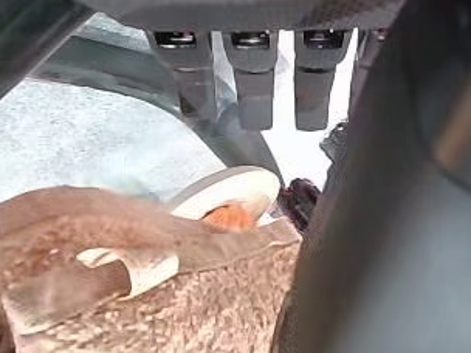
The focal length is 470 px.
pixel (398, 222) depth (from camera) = 0.059 m
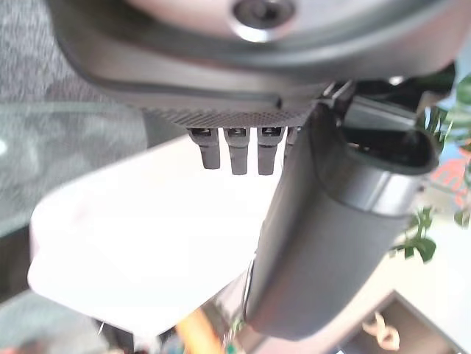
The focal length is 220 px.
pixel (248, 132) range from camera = 0.135 m
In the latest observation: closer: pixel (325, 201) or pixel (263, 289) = pixel (325, 201)
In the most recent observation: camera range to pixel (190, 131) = 0.124 m
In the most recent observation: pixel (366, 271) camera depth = 0.067 m
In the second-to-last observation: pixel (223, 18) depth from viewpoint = 0.087 m
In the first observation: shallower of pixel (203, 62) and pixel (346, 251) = pixel (346, 251)
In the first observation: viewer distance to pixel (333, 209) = 0.071 m
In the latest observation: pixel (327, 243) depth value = 0.063 m
